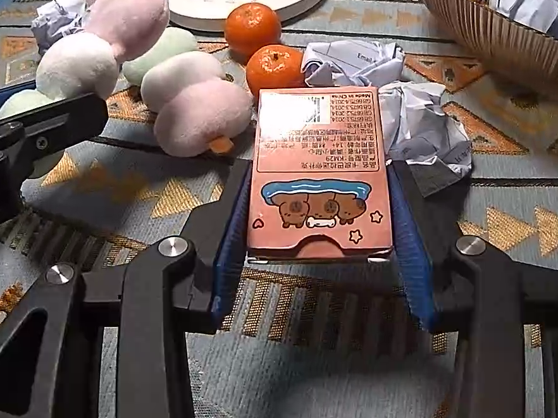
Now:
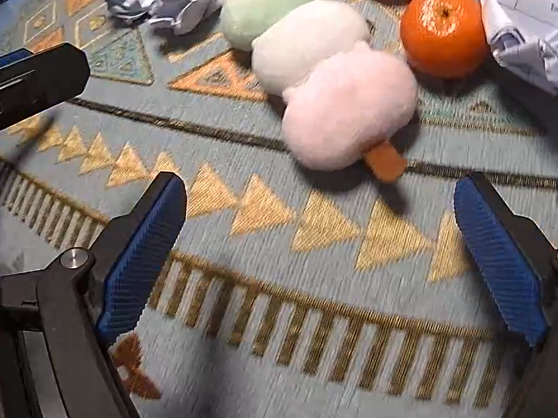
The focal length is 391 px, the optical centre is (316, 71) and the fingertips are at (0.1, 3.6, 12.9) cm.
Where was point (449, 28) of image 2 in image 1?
[277, 67]
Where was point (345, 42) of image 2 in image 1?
[206, 76]
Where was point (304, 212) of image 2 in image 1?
[164, 191]
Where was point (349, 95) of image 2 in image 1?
[199, 103]
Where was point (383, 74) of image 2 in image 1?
[226, 92]
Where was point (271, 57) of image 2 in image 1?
[152, 84]
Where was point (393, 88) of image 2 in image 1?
[231, 100]
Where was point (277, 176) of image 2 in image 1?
[149, 168]
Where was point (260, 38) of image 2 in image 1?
[148, 73]
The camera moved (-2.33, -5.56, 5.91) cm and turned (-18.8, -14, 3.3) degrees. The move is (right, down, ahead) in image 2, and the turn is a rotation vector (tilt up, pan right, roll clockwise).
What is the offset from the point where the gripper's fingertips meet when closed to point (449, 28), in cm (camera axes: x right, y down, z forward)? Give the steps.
Match in image 1: (277, 67)
Lens distortion: small
With the camera's turn undone = (277, 67) rotated by (18.8, 14, -3.3) degrees = (370, -68)
Shift in y = -68 − 28 = -96 px
Pixels from centre = -68 − 71 = -139 px
Depth = (focal length × move down − pixels from centre × move ahead) / shift = (391 × (-5.56) − (-139) × 5.91) / (-96) = (-2173.96 − (-821.49)) / (-96) = -1352.47 / (-96) = 14.1 cm
Right of the camera ≈ 5.0 cm
Down from the camera ≈ -1.6 cm
From the fingertips = (right, down, depth) − fingertips = (5.0, -1.6, 14.1) − (0.1, 3.6, 12.9) = (4.9, -5.2, 1.2) cm
If I closed now, would that point be between the fingertips? no
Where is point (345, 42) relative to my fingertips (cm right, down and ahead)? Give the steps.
Match in image 1: (206, 76)
Lens distortion: small
With the camera's turn undone = (206, 76) rotated by (18.8, 14, -3.3) degrees = (299, -51)
Shift in y = -51 − 42 = -93 px
Pixels from centre = -51 − 71 = -122 px
Depth = (focal length × move down − pixels from centre × move ahead) / shift = (391 × (-5.56) − (-122) × 5.91) / (-93) = (-2173.96 − (-721.02)) / (-93) = -1452.94 / (-93) = 15.6 cm
Right of the camera = (x − centre x) × depth / focal length = (345 − 316) × 15.6 / 391 = 1.2 cm
Down from the camera = (y − centre y) × depth / focal length = (42 − 71) × 15.6 / 391 = -1.2 cm
From the fingertips = (right, down, depth) − fingertips = (1.2, -1.2, 15.6) − (0.1, 3.6, 12.9) = (1.1, -4.8, 2.7) cm
If I closed now, would that point be between the fingertips? no
